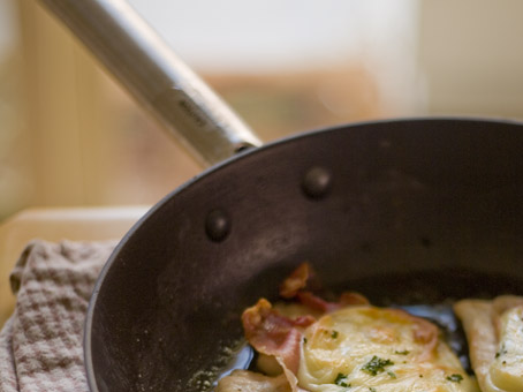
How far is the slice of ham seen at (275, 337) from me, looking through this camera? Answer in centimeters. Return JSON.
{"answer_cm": 59.3}
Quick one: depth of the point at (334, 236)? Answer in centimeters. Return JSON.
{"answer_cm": 65.7}
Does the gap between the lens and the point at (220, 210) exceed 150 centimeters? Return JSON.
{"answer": false}
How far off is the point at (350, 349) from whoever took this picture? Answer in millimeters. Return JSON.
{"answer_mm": 579}
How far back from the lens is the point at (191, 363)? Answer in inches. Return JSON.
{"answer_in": 23.4}
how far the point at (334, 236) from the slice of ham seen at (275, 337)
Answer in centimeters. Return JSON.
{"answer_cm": 8.4}
